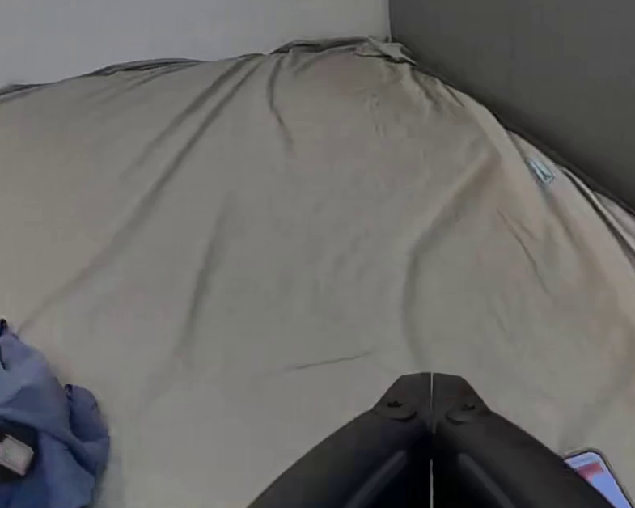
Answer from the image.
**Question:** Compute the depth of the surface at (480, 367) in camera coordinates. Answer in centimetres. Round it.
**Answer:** 35 cm.

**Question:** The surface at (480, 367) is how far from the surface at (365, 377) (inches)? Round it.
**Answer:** 4 in.

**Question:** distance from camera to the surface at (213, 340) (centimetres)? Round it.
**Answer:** 40 cm.

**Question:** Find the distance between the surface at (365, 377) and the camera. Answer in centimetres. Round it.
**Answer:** 36 cm.

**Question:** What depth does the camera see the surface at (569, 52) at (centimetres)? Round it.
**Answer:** 51 cm.

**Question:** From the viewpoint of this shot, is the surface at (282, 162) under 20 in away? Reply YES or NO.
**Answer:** NO.

